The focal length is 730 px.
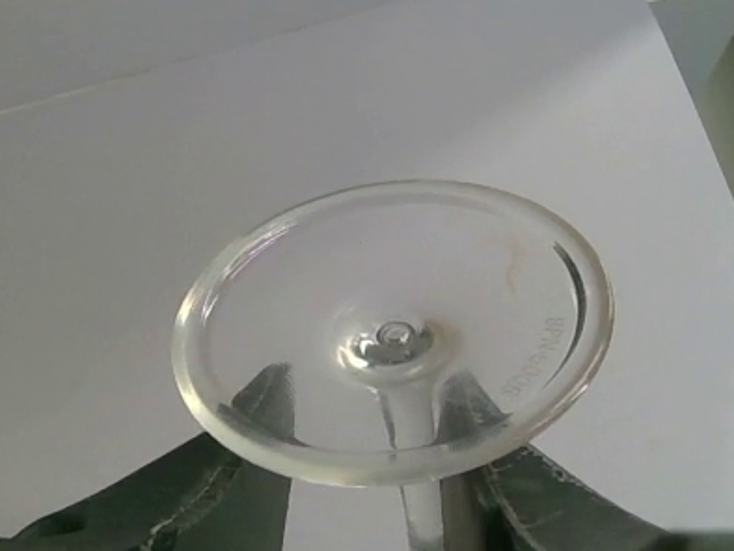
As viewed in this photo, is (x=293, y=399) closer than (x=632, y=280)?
Yes

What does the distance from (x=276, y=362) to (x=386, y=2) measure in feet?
2.368

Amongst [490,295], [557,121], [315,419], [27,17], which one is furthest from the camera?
[557,121]

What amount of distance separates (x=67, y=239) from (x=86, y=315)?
0.274 feet

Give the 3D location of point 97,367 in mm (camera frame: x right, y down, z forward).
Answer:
(-256, 88, 705)

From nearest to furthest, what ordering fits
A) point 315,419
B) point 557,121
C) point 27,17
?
point 315,419 → point 27,17 → point 557,121

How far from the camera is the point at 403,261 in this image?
0.162m

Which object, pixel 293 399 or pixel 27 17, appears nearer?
pixel 293 399

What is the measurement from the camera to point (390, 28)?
2.597ft

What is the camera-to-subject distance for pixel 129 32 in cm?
72.0

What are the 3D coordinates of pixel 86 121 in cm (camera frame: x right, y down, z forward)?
(-29.6, -16.3, 77.7)

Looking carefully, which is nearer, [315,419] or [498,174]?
[315,419]

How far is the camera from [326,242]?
0.168m

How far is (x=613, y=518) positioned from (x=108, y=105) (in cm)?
79.4

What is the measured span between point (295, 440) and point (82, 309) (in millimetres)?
661

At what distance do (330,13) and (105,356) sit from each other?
424 millimetres

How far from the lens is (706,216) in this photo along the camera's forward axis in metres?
0.726

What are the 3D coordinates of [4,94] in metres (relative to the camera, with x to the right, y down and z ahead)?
(-0.368, -0.185, 0.750)

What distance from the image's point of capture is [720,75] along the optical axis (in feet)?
7.150

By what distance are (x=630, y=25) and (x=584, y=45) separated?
59mm

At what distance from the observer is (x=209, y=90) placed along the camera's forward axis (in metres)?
0.782

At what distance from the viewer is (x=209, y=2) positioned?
0.715 meters

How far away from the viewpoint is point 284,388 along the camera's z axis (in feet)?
0.427
